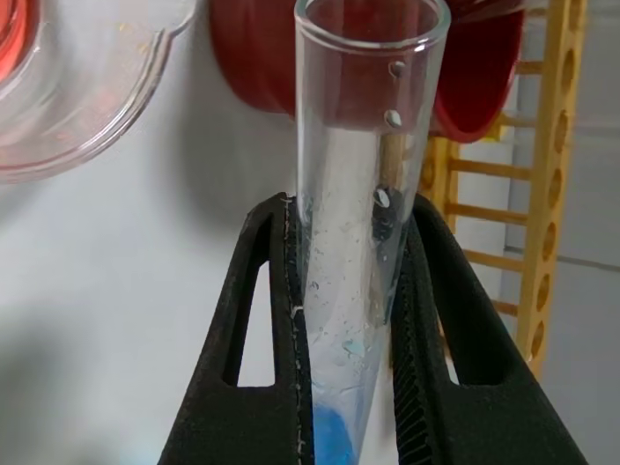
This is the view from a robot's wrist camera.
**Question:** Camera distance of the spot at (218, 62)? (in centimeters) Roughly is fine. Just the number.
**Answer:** 21

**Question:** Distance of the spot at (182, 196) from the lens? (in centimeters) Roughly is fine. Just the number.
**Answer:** 21

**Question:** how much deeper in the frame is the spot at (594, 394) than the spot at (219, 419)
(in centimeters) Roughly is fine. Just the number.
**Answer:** 44

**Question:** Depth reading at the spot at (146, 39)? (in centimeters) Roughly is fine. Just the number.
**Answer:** 15

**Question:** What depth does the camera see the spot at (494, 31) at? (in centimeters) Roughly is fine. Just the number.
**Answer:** 21

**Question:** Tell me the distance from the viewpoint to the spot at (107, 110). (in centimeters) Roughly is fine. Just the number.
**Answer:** 18

